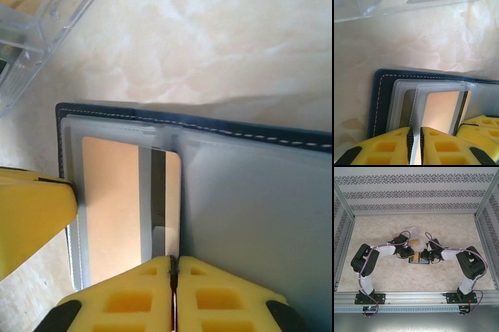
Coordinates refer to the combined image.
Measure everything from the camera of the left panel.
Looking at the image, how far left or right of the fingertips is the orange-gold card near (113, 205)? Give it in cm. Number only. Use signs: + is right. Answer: -2.5
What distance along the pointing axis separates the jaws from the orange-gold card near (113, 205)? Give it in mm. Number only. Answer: 25
